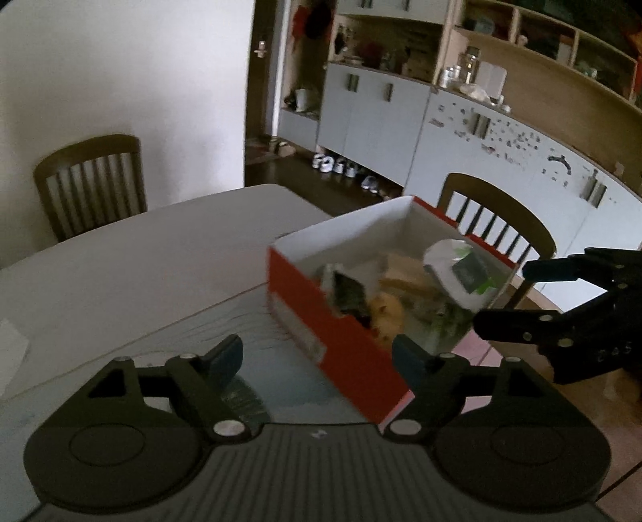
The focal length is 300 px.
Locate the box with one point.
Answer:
(338, 348)

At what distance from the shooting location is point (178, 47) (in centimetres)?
81.1

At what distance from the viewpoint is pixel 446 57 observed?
57.72 inches

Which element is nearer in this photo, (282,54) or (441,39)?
(441,39)

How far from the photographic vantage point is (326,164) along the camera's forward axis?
2.54 metres

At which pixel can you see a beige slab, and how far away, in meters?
(401, 269), 0.430 meters

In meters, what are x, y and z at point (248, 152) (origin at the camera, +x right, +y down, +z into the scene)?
(-0.676, -1.130, 2.725)

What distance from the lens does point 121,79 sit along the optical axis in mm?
750

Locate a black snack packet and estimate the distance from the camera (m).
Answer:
[349, 295], 0.366 m

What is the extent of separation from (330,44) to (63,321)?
259.2 cm

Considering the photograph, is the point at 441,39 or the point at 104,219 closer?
the point at 104,219

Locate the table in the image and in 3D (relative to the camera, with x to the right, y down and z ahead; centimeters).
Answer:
[141, 261], at (-28.5, -1.2, 42.7)

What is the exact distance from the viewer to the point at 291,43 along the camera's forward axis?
2320 millimetres

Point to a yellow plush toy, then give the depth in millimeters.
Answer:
(387, 313), 353 millimeters

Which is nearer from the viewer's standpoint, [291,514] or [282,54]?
[291,514]

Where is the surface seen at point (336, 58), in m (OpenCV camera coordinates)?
(0.154, -1.783, 2.097)

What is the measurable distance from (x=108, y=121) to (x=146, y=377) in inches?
46.45

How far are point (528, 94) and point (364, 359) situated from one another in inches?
82.79

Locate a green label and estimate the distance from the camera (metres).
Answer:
(462,269), 0.364 metres

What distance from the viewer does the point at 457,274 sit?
36.7cm

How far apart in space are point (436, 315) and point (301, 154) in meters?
2.73

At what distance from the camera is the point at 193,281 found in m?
0.41

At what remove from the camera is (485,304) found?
34.7 centimetres
